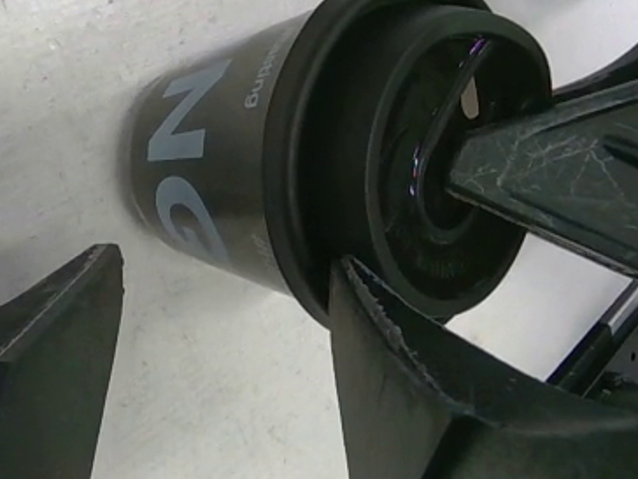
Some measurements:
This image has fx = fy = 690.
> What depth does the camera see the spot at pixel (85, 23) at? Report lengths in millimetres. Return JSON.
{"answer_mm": 204}
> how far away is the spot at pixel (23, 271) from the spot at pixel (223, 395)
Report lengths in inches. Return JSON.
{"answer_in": 3.5}
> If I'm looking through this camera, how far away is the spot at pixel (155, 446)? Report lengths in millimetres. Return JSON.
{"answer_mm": 235}
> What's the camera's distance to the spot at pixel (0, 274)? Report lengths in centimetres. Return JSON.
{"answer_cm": 19.3}
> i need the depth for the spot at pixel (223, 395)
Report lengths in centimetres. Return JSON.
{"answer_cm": 25.4}
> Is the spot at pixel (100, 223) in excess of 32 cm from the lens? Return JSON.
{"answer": false}
